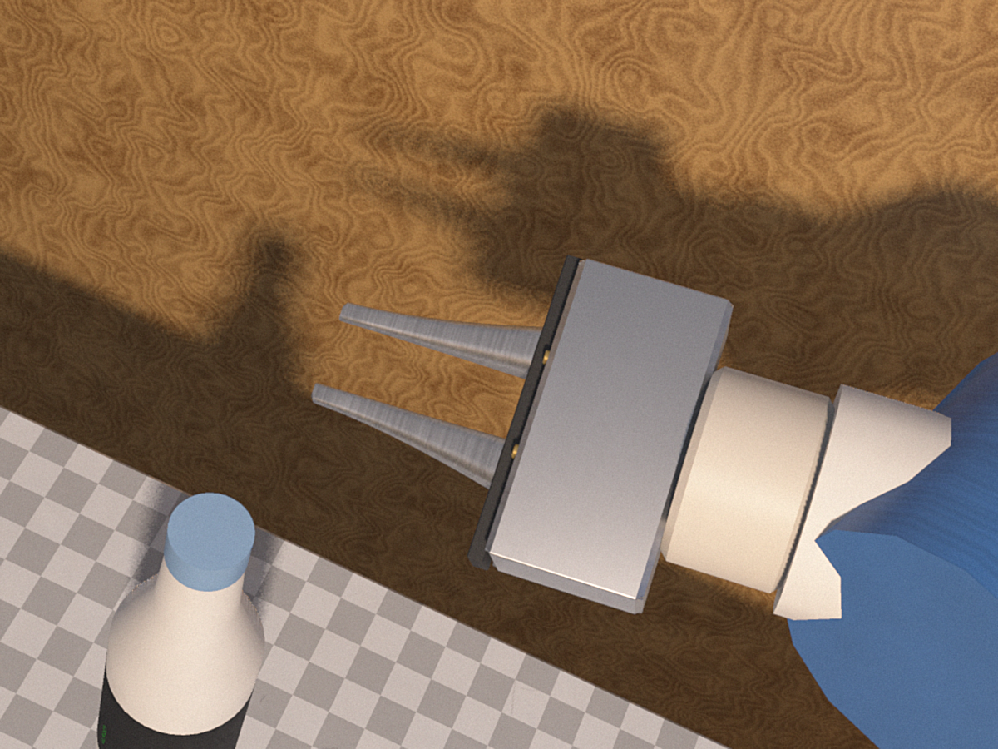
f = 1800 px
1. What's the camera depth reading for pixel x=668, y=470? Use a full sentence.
The camera sees pixel x=668, y=470 at a depth of 592 mm.
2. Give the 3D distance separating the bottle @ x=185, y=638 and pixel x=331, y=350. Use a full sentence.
The direct distance between the bottle @ x=185, y=638 and pixel x=331, y=350 works out to 479 mm.
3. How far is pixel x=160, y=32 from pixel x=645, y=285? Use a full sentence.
Pixel x=645, y=285 lies at a distance from pixel x=160, y=32 of about 443 mm.
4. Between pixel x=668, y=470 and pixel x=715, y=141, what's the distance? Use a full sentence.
The segment joining pixel x=668, y=470 and pixel x=715, y=141 has a length of 315 mm.
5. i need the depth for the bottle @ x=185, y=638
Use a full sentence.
From the look of it, the bottle @ x=185, y=638 is 659 mm from the camera.
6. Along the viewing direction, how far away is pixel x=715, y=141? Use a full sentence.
The camera's distance to pixel x=715, y=141 comes out to 868 mm.
